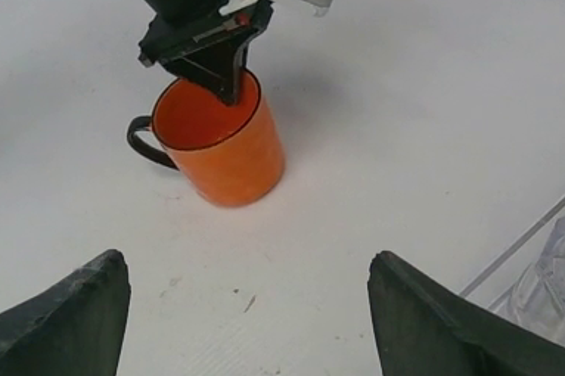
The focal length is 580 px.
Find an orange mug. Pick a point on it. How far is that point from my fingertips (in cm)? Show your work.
Where the fingertips would meet: pixel (249, 262), depth ≈ 14.9 cm
Orange mug: pixel (224, 146), depth ≈ 41.7 cm
Ahead = object depth − fingertip depth = 41.7 − 14.9 = 26.8 cm
Right of the fingertips ≈ -2.0 cm
Down from the fingertips ≈ -5.2 cm
Distance = √(ahead² + right² + down²) = √(26.8² + (-2.0)² + (-5.2)²) = 27.4 cm
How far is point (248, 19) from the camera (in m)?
0.37
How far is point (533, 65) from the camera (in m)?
0.49
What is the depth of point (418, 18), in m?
0.56
